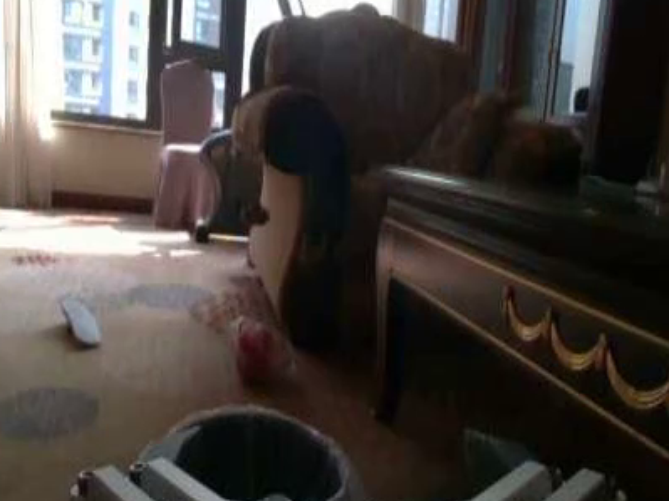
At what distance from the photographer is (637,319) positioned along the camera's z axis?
26.49 inches

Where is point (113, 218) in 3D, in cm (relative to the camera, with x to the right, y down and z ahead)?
(-157.2, -16.9, 381.6)

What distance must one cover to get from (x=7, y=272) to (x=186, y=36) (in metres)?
2.329

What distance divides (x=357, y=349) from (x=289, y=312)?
0.267 meters

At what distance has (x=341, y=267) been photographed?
1889 mm

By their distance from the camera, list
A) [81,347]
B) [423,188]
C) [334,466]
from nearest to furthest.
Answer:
[334,466] < [423,188] < [81,347]

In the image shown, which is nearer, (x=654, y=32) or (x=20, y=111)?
(x=654, y=32)

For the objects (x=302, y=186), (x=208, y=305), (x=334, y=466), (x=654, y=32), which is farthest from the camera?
(x=654, y=32)

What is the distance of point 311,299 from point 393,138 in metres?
0.855

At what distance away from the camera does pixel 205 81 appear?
4108mm

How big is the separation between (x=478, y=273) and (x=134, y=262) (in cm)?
211.2

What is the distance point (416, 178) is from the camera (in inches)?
49.11

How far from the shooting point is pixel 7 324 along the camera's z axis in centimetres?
174.6

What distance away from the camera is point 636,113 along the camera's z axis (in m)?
3.144

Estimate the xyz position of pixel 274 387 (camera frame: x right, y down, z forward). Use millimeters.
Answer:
(-172, 296, 1558)

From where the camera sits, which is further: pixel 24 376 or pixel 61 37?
pixel 61 37

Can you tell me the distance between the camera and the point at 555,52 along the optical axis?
3.456 meters

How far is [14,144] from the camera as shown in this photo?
12.301 ft

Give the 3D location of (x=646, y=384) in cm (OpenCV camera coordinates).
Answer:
(36.5, 11.8, 65.7)

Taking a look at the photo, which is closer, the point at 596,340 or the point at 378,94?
the point at 596,340

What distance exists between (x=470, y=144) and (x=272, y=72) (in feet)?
2.851

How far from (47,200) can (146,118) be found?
863 millimetres

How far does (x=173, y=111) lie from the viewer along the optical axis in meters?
4.033
